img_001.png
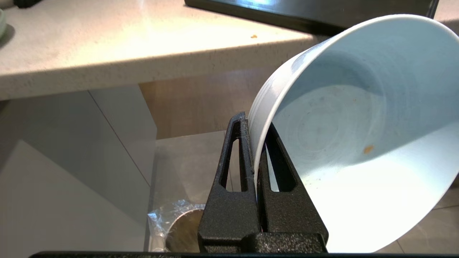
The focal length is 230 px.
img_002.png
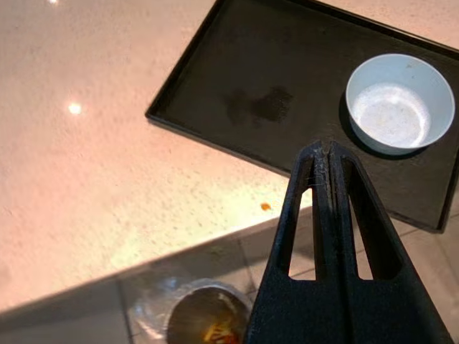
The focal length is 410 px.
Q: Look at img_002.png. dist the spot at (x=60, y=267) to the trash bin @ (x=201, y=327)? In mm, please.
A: Approximately 610 mm.
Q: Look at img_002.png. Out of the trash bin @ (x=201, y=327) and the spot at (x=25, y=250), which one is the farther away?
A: The trash bin @ (x=201, y=327).
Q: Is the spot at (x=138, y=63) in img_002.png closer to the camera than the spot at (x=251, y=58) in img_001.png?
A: Nope.
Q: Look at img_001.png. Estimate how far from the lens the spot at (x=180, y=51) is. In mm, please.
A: Approximately 316 mm.
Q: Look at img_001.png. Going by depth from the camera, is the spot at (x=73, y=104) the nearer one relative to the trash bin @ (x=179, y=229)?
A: Yep.
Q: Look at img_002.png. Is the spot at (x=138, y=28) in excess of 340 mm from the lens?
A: Yep.
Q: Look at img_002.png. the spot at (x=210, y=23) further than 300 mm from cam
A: Yep.
